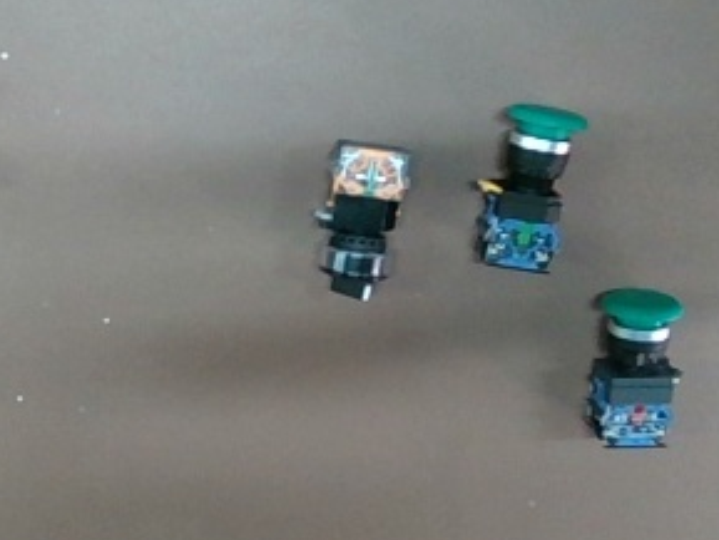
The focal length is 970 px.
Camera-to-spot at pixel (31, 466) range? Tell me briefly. Roughly 20 in.
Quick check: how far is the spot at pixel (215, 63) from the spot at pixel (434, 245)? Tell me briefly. Just about 6 in.
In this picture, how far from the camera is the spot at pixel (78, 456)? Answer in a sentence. Its depth is about 20 in.
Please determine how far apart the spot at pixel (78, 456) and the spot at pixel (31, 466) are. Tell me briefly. About 1 in.
